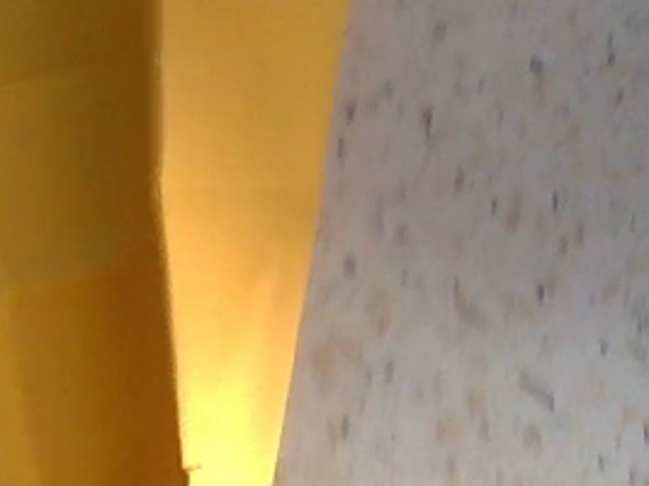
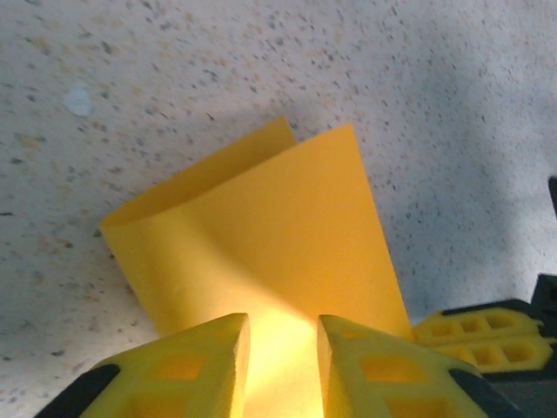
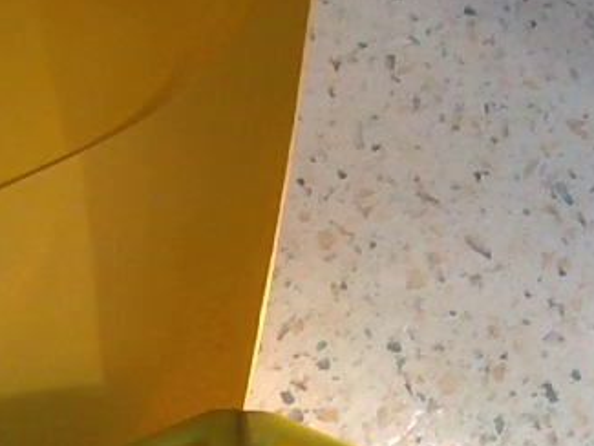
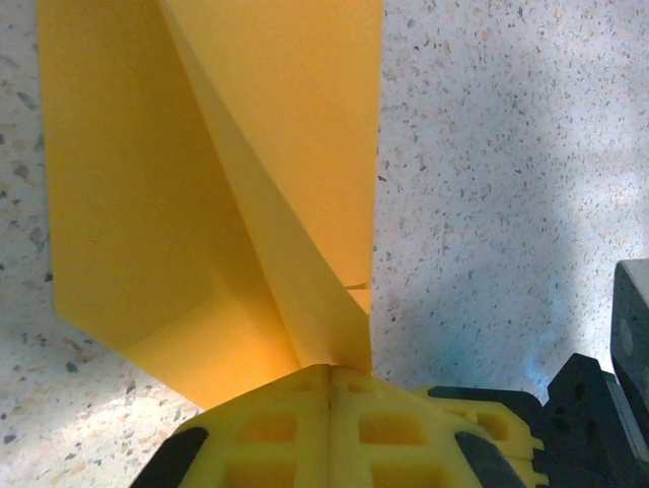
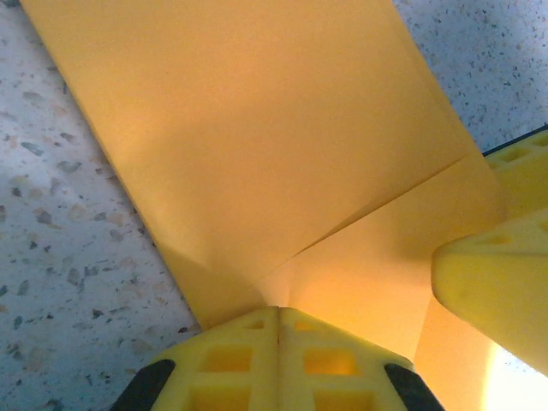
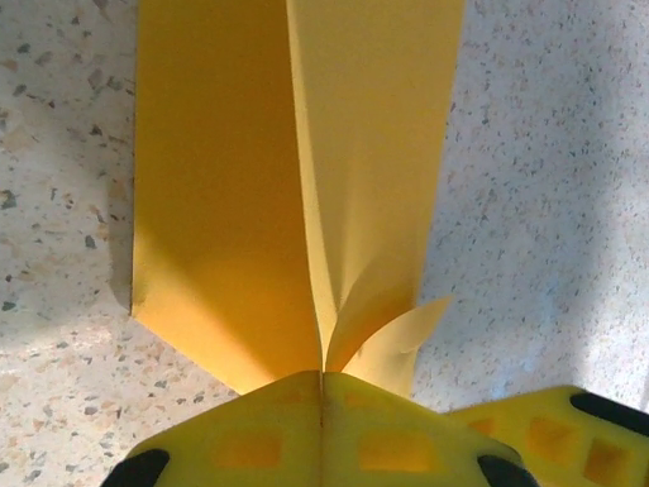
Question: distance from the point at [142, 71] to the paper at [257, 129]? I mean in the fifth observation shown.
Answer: Approx. 0.031 m

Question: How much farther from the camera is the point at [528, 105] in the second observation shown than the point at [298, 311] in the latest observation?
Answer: 0.149 m

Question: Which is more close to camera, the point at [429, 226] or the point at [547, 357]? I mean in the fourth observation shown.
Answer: The point at [429, 226]

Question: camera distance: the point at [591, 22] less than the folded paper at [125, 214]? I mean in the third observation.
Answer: No

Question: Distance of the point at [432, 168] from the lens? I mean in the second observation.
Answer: Approx. 0.209 m

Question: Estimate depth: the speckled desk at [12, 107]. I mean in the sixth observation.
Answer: Approx. 0.085 m

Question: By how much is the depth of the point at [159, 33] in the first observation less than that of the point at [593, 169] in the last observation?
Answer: 0.117 m

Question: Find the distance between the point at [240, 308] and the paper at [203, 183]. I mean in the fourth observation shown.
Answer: Approx. 0.037 m

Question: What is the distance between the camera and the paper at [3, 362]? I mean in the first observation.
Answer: Approx. 0.087 m

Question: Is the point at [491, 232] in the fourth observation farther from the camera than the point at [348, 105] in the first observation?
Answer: Yes

